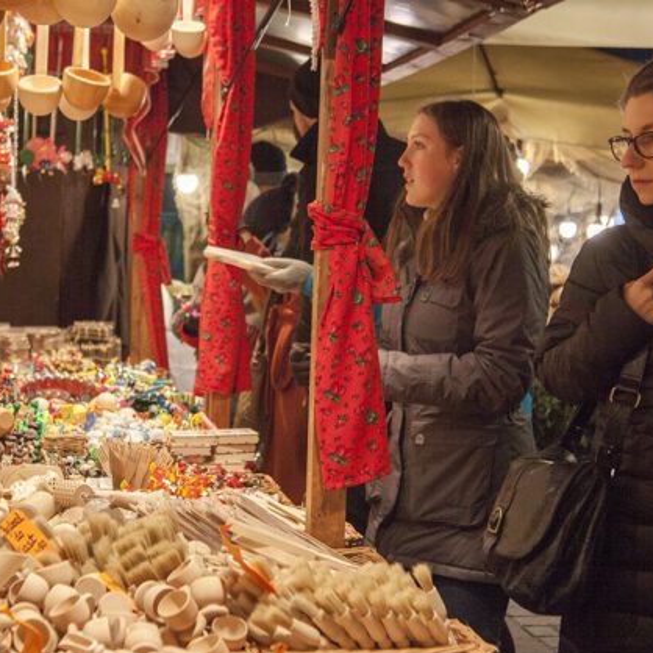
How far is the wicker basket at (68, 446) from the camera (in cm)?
321.7
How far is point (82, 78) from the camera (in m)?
3.471
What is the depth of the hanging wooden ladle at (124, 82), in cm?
387.9
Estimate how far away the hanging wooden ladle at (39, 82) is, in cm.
347.5
